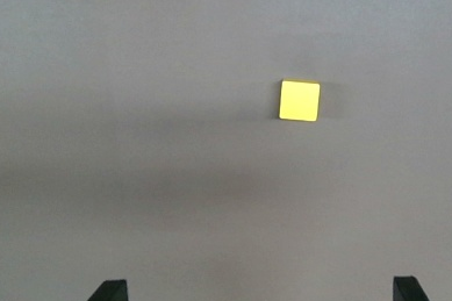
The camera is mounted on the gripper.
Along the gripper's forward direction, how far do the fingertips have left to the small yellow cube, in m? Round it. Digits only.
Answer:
0.43
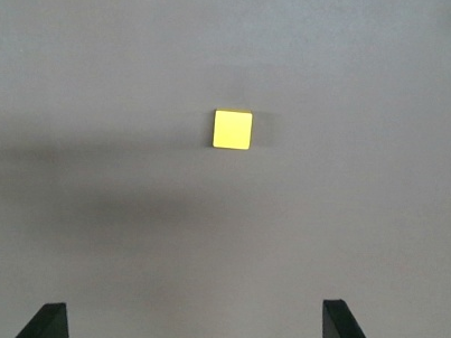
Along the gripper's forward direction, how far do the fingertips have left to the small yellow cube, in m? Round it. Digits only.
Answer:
0.42
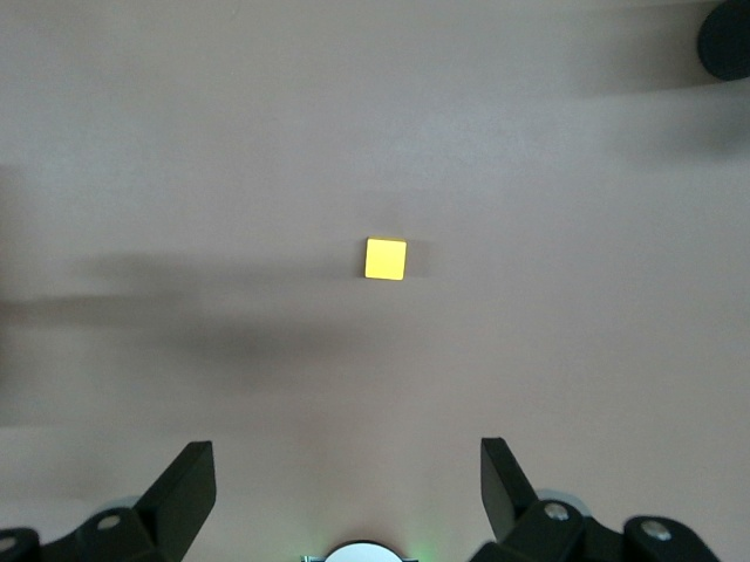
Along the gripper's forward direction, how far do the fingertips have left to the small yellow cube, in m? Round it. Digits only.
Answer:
0.42
